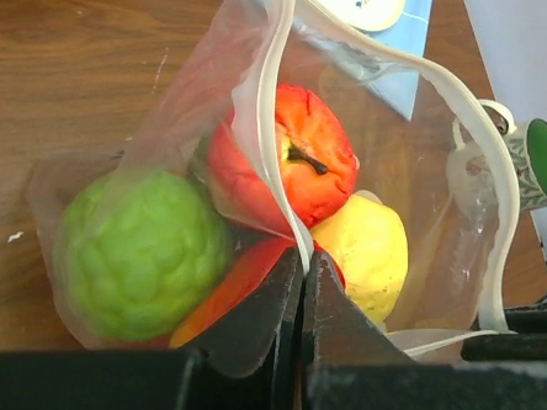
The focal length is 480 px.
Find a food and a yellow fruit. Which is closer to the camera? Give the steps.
Food: pixel (136, 265), depth ≈ 19.8 cm
Yellow fruit: pixel (364, 237), depth ≈ 23.8 cm
Comparison: 19.8 < 23.8
Closer to the camera: food
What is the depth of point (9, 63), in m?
0.310
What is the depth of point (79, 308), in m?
0.209
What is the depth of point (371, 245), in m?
0.238
